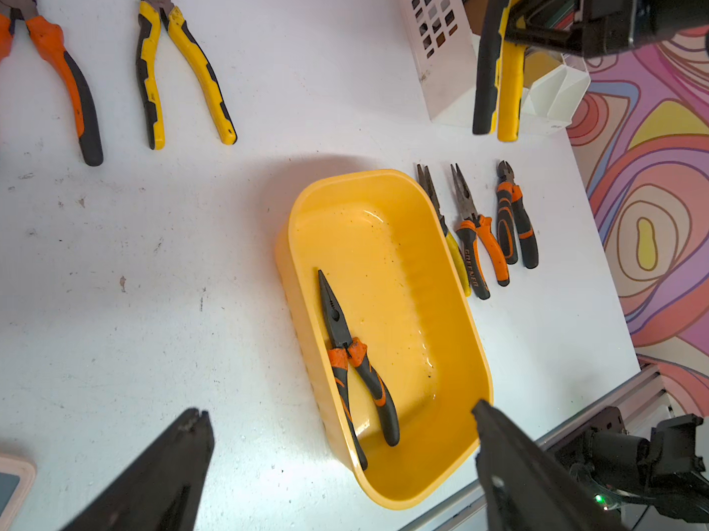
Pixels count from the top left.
The yellow-and-black-handled steel combination pliers at (159, 12) — how much sideways and how much up or down to line up?
157 millimeters to the left, 122 millimeters up

How far do the arm's fingertips sit from the shallow yellow plastic storage box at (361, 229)?
270 millimeters

How far does the arm still need to advance before the fingertips are even with the yellow-and-black-handled steel combination pliers at (159, 12)?
285 millimeters

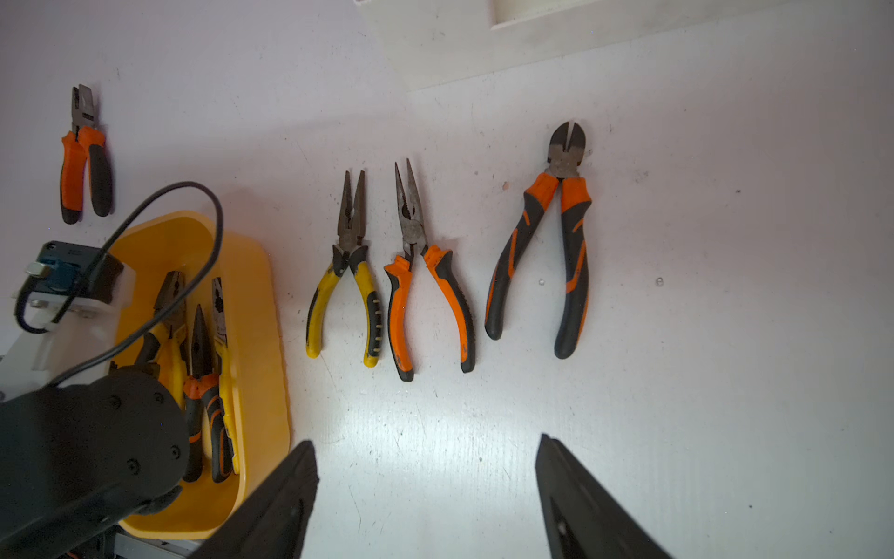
The orange-and-black pliers at (566, 148) — how much sideways and how much up or down to line up?
96 millimeters to the right, 65 millimeters up

How far do the arm's fingertips sit from the yellow-handled pliers at (349, 253)?
216 millimeters

How far does the arm still need to advance before the fingertips are even with the orange-and-black pliers at (566, 148)?
188 millimeters

